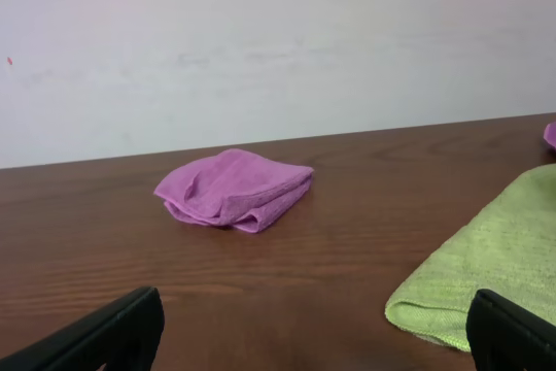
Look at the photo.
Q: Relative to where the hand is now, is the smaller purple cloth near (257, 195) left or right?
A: left
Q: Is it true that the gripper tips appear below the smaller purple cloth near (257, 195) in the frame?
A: yes
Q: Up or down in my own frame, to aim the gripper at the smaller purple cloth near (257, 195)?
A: down
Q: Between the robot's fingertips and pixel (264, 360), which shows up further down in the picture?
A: pixel (264, 360)
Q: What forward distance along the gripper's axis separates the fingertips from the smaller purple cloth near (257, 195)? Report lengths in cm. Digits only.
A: 28.4
